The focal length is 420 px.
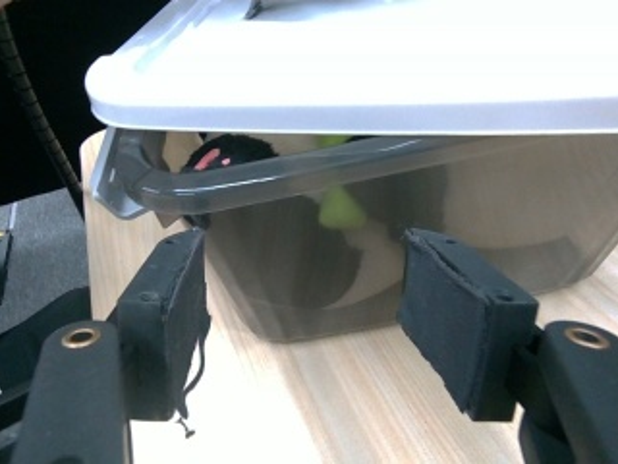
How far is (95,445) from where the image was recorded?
4.6 centimetres

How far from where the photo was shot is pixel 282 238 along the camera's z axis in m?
0.159

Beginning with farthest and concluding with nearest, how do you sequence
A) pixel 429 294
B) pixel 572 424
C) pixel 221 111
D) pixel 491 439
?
1. pixel 491 439
2. pixel 221 111
3. pixel 429 294
4. pixel 572 424

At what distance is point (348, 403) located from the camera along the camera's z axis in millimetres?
204

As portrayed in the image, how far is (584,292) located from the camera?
233mm

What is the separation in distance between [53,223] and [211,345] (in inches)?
51.91

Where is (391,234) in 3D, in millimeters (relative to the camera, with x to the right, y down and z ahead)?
(32, 1, 170)

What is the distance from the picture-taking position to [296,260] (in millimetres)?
170

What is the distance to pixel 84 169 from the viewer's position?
373 millimetres

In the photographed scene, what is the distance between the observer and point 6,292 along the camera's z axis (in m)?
1.106

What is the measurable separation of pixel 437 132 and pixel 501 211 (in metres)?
0.059

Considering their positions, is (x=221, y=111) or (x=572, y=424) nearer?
(x=572, y=424)

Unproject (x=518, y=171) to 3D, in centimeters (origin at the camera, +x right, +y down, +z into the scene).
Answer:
(7.4, -2.2, 15.8)

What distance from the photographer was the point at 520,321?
0.242 ft

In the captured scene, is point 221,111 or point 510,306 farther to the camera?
point 221,111

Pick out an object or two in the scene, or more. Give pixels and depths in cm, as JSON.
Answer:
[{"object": "smoky storage bin", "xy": [485, 207], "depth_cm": 16.9}]

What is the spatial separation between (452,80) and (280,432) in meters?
0.165
